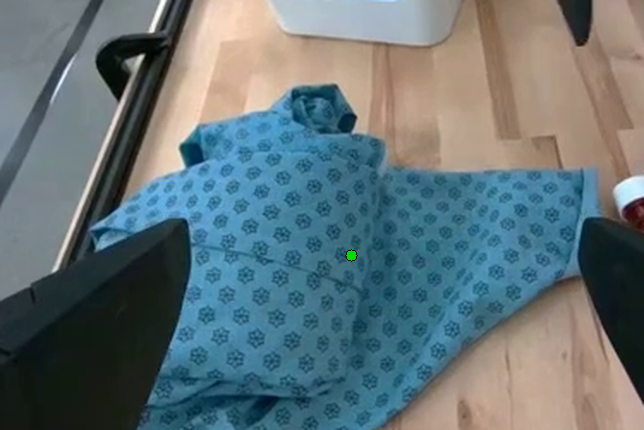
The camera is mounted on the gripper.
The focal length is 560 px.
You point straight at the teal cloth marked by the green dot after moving 3 mm left and 124 mm down.
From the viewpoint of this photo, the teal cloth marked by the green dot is 337 mm away.
